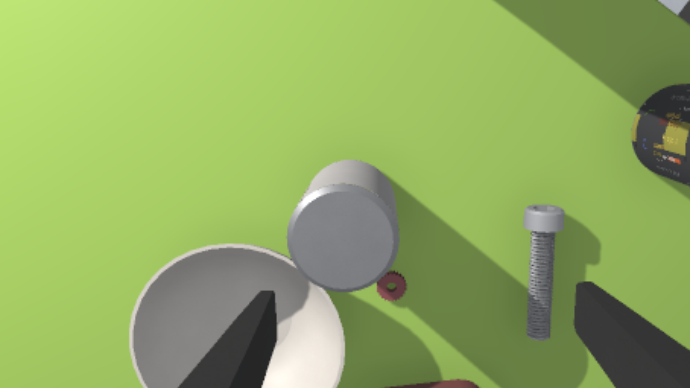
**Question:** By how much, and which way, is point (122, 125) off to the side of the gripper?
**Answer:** left: 21.6 cm

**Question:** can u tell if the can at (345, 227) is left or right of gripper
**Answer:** left

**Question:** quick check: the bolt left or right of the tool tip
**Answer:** right

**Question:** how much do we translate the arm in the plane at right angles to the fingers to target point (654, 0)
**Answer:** right: 20.5 cm, up: 9.4 cm

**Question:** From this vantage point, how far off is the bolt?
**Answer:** 46.5 cm

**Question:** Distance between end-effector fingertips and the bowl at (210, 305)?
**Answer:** 40.7 cm

